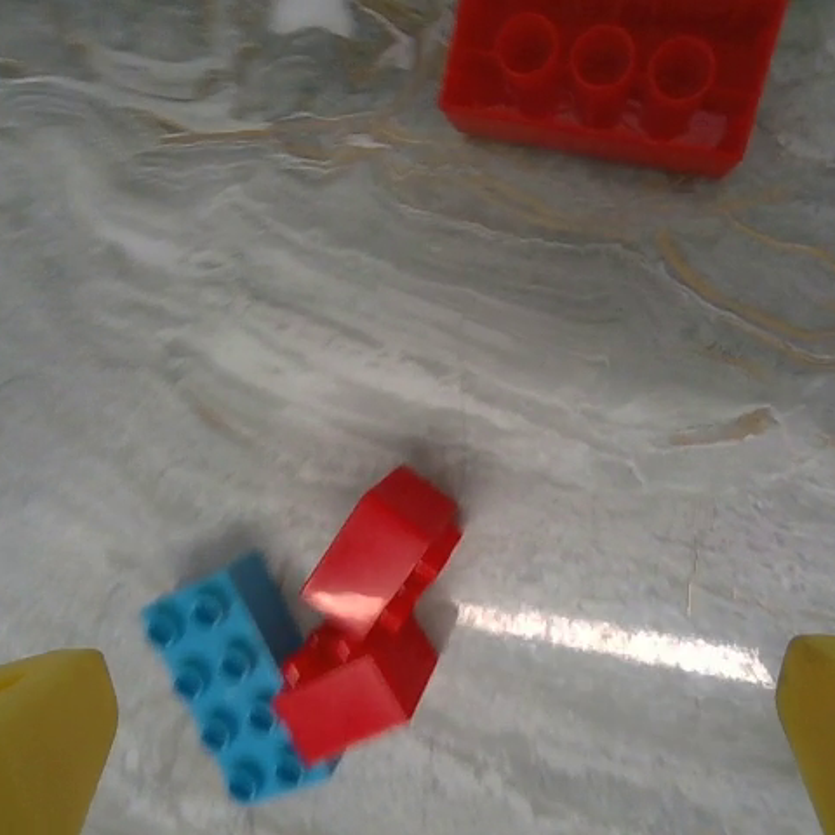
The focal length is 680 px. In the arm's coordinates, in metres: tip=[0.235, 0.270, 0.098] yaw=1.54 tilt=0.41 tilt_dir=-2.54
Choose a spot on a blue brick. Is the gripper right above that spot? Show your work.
Blue brick: at (221, 634)
Where the gripper would land: (527, 513)
Offset right in the image ~ -0.080 m
Offset up in the image ~ -0.031 m
Image right, in the arm's axes = (cos(yaw), sin(yaw)) = (cos(1.54), sin(1.54)) = (0.031, 1.000)
Image up, in the arm's axes = (-sin(yaw), cos(yaw)) = (-1.000, 0.031)
Move = offset right * image right + offset up * image up = -0.080 * (0.031, 1.000) + (-0.031) * (-1.000, 0.031) = (0.029, -0.081) m
Target = tip + move = (0.235, 0.270) + (0.029, -0.081) = (0.264, 0.189) m
Distance to move = sqrt(0.029**2 + (-0.081)**2) = 0.086 m
Lined up (within 0.02 m)? 0.086 >= 0.02, so no
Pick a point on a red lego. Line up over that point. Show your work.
Red lego: at (647, 82)
Where the gripper would land: (527, 513)
Offset right in the image ~ 0.028 m
Offset up in the image ~ 0.097 m
Image right, in the arm's axes = (cos(yaw), sin(yaw)) = (cos(1.54), sin(1.54)) = (0.031, 1.000)
Image up, in the arm's axes = (-sin(yaw), cos(yaw)) = (-1.000, 0.031)
Move = offset right * image right + offset up * image up = 0.028 * (0.031, 1.000) + 0.097 * (-1.000, 0.031) = (-0.096, 0.031) m
Target = tip + move = (0.235, 0.270) + (-0.096, 0.031) = (0.139, 0.301) m
Distance to move = sqrt((-0.096)**2 + 0.031**2) = 0.101 m
Lined up already (within 0.02 m)? 0.101 >= 0.02, so no
